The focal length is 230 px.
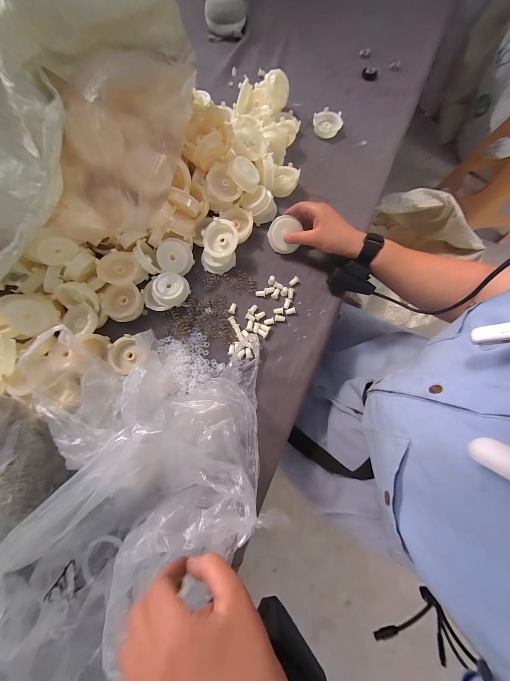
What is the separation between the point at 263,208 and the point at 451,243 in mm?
511

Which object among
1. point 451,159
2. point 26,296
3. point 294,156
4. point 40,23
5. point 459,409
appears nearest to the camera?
point 459,409

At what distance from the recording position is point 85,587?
26.4 cm

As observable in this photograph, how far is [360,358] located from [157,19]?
0.579 meters

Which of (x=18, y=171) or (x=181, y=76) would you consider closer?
(x=18, y=171)

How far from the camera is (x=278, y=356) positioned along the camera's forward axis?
357 mm

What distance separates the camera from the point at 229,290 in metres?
0.385

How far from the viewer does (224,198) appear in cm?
37.3

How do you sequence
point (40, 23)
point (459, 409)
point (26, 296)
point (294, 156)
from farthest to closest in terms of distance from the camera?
1. point (294, 156)
2. point (26, 296)
3. point (40, 23)
4. point (459, 409)

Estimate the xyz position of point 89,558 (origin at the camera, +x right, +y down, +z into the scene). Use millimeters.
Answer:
(-202, 265, 277)

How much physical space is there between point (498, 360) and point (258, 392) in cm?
25.9

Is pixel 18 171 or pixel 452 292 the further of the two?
pixel 452 292

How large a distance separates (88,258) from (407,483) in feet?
1.559

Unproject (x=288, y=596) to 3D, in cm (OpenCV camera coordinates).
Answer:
(11.9, 91.0, 80.8)

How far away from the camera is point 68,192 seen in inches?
11.06

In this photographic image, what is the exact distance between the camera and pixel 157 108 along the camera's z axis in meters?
0.313

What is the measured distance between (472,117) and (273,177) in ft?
5.428

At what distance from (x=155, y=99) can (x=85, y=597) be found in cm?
62.2

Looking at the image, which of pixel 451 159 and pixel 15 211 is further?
pixel 451 159

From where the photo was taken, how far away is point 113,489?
244 millimetres

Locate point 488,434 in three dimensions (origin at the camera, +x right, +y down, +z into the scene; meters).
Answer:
(0.180, 0.072, 0.175)

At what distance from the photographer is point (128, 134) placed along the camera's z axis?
0.295 metres

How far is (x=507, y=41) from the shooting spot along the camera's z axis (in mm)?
1068
